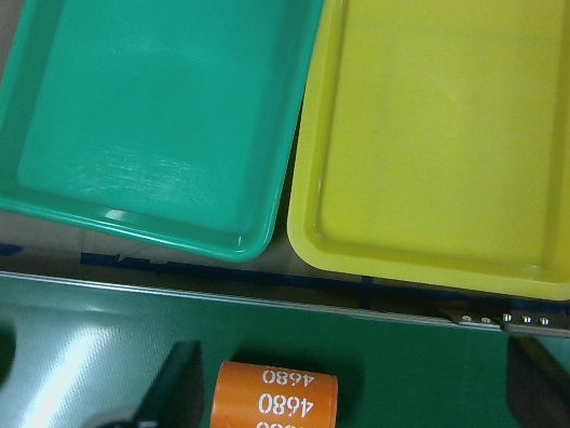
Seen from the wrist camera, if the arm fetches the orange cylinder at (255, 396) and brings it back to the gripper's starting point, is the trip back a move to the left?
no
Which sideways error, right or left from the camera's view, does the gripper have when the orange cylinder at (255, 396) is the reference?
right
